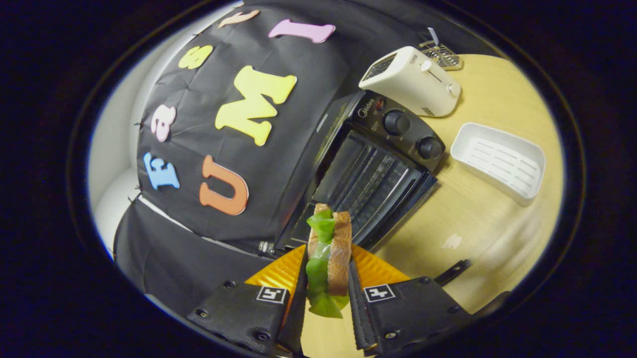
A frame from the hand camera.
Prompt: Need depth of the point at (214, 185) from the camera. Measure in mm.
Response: I'd say 725 millimeters.

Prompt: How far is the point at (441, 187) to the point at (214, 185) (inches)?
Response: The distance is about 37.3 inches.

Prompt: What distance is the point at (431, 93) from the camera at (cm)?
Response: That's 19.7 centimeters.

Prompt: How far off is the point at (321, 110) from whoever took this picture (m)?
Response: Its depth is about 0.574 meters.

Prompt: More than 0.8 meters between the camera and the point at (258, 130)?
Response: no

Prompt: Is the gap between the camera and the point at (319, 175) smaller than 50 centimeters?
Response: yes

